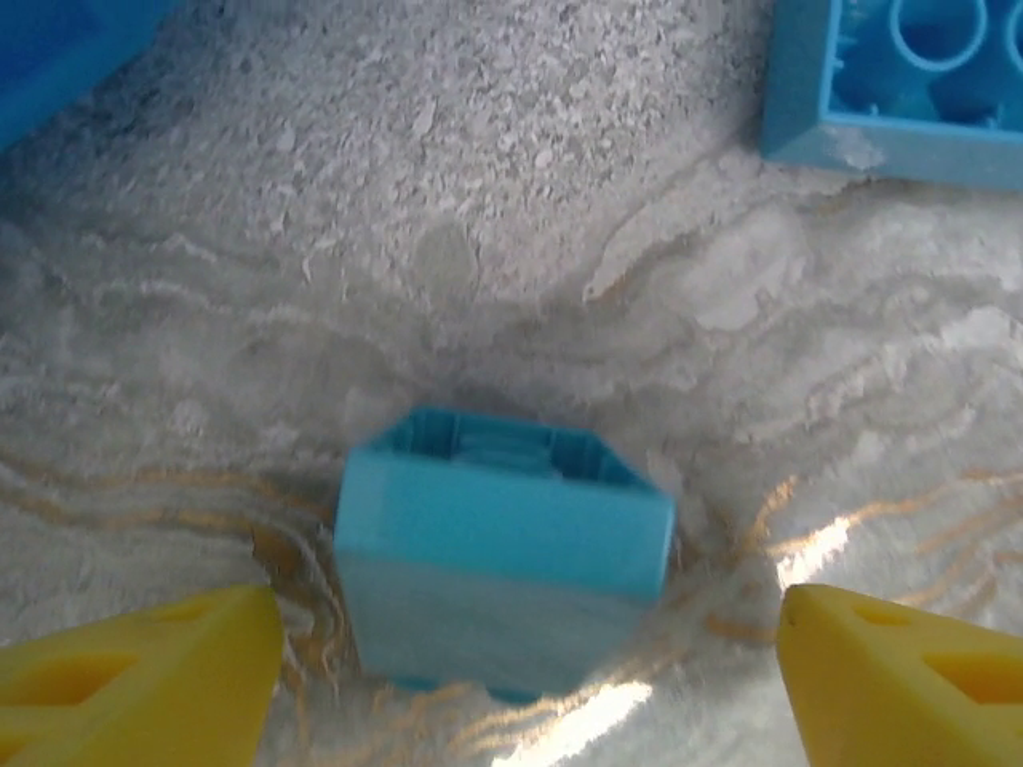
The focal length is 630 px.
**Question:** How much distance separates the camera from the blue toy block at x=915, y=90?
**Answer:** 8.9cm

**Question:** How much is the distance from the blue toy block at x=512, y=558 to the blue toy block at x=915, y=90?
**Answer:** 8.8cm

